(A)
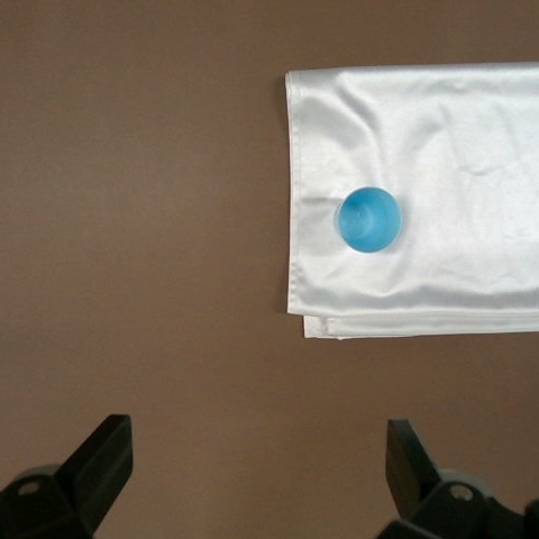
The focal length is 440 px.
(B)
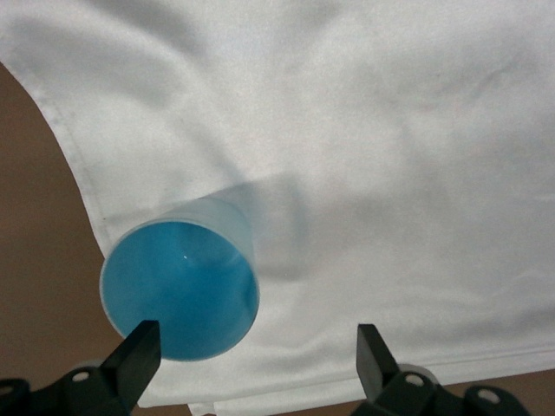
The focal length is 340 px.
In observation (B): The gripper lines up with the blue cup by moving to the left.
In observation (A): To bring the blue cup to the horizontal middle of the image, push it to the left.
